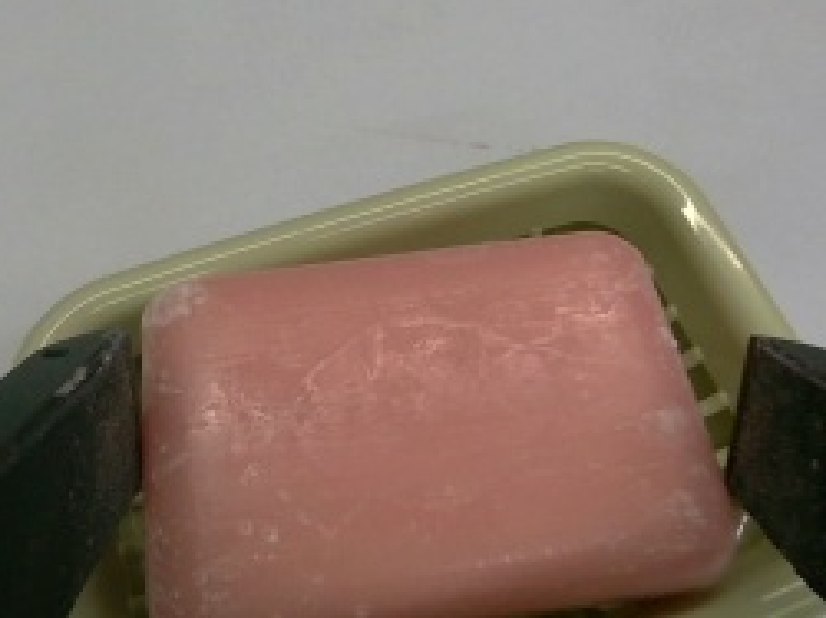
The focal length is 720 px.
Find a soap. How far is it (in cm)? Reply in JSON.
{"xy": [427, 451], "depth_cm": 9.3}
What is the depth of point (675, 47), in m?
0.183
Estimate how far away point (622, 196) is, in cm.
12.9
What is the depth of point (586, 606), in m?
0.095
